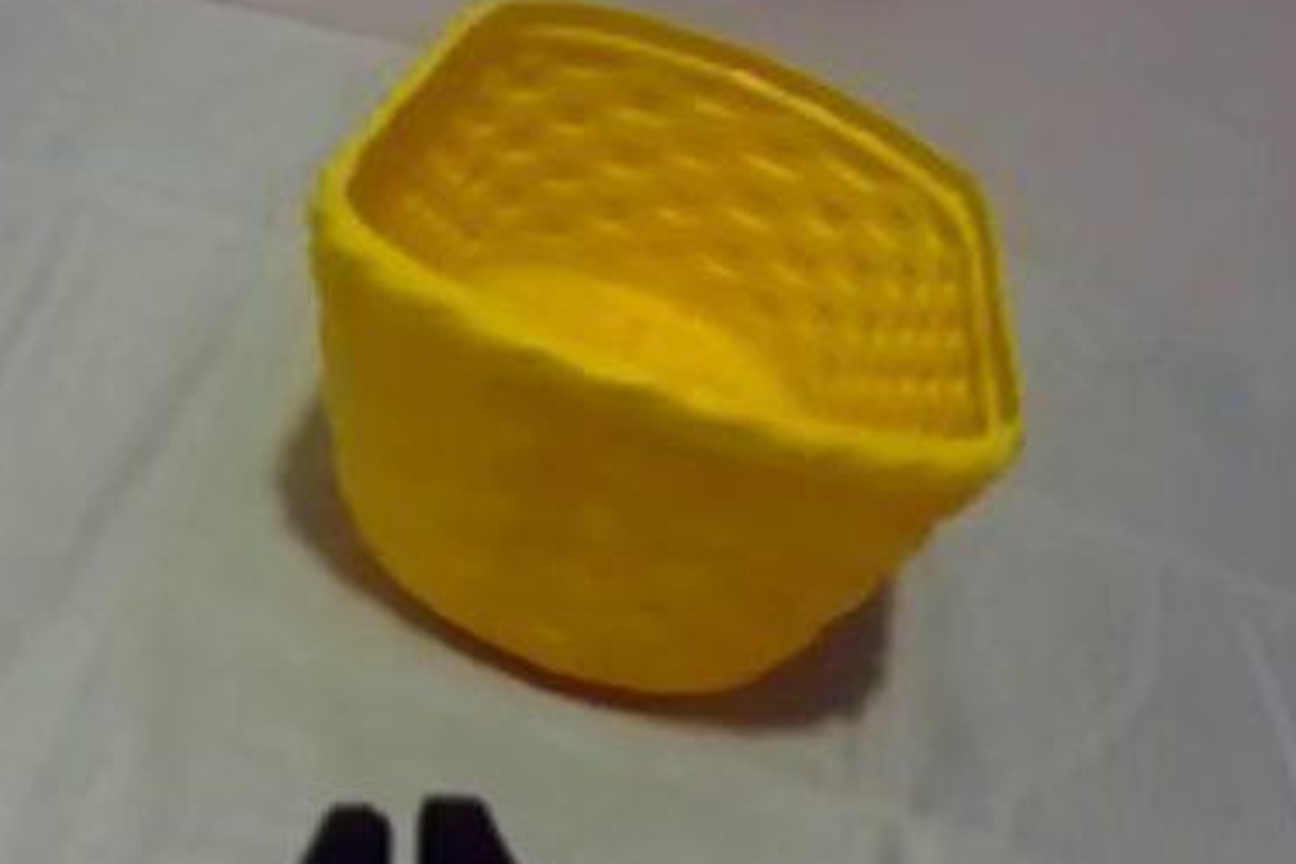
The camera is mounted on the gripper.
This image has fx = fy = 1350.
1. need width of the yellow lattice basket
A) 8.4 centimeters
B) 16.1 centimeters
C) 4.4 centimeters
B) 16.1 centimeters
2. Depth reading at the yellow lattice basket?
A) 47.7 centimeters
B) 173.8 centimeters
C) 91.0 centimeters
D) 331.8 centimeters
A) 47.7 centimeters
